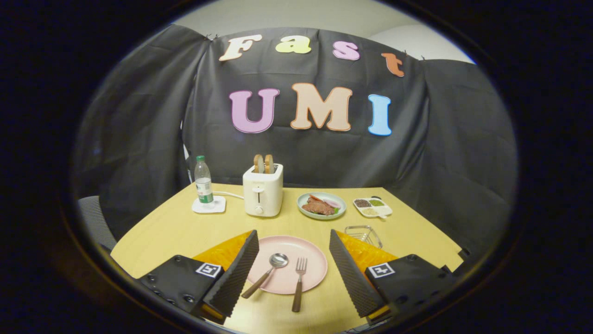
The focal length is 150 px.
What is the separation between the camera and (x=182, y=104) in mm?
634

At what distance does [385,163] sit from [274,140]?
0.690 meters

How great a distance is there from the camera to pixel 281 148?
0.837m

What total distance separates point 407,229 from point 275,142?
79.9 centimetres

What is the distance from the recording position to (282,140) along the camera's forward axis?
824 millimetres

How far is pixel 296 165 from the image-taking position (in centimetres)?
87.1

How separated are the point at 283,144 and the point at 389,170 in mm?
696

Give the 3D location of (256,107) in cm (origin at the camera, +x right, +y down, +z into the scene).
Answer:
(-23.8, -42.4, 75.4)

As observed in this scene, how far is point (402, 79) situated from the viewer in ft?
2.296

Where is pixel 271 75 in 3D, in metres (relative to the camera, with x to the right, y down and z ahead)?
(-0.163, -0.653, 0.695)

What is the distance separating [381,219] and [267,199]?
0.433 metres

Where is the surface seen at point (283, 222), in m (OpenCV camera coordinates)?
(-0.052, 0.186, 0.479)

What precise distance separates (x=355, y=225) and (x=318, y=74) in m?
0.903

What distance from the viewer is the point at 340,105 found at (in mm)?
765

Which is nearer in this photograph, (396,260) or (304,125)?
(396,260)

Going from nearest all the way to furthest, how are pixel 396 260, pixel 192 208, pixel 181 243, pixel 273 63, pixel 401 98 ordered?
pixel 396 260, pixel 181 243, pixel 192 208, pixel 273 63, pixel 401 98

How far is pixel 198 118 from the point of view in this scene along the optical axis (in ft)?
2.413

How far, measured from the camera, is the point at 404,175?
0.877 m

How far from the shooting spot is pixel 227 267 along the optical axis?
0.231ft

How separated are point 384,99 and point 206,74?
1183 mm

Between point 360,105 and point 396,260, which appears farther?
point 360,105

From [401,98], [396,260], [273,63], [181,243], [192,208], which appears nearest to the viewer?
[396,260]
